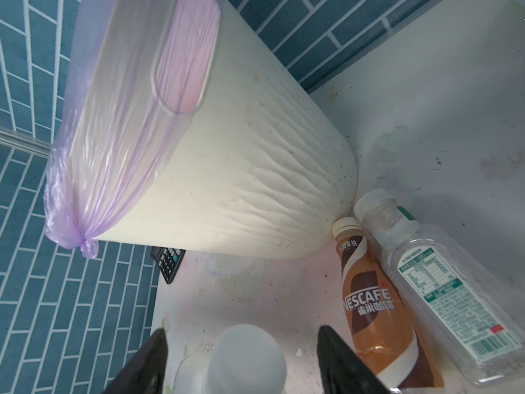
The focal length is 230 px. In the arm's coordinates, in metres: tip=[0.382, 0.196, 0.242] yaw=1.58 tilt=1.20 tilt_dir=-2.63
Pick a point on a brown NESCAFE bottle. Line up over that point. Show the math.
Brown NESCAFE bottle: at (390, 347)
Spot straight below the gripper: (395, 337)
Gap right in the image ~ -0.004 m
Gap up in the image ~ -0.007 m
Image right, in the arm's axes = (cos(yaw), sin(yaw)) = (cos(1.58), sin(1.58)) = (-0.009, 1.000)
Image up, in the arm's axes = (-sin(yaw), cos(yaw)) = (-1.000, -0.009)
Move = gap right * image right + gap up * image up = -0.004 * (-0.009, 1.000) + (-0.007) * (-1.000, -0.009) = (0.007, -0.004) m
New position = tip + move = (0.382, 0.196) + (0.007, -0.004) = (0.389, 0.192) m
Distance to move = sqrt(0.007**2 + (-0.004)**2) = 0.008 m
Already lined up (within 0.02 m)? 0.008 < 0.02, so yes
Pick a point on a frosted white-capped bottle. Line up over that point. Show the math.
Frosted white-capped bottle: at (455, 295)
Spot straight below the gripper: (395, 337)
Gap right in the image ~ 0.049 m
Gap up in the image ~ 0.025 m
Image right, in the arm's axes = (cos(yaw), sin(yaw)) = (cos(1.58), sin(1.58)) = (-0.009, 1.000)
Image up, in the arm's axes = (-sin(yaw), cos(yaw)) = (-1.000, -0.009)
Move = gap right * image right + gap up * image up = 0.049 * (-0.009, 1.000) + 0.025 * (-1.000, -0.009) = (-0.025, 0.049) m
New position = tip + move = (0.382, 0.196) + (-0.025, 0.049) = (0.357, 0.245) m
Distance to move = sqrt((-0.025)**2 + 0.049**2) = 0.055 m
Already lined up (within 0.02 m)? 0.055 >= 0.02, so no
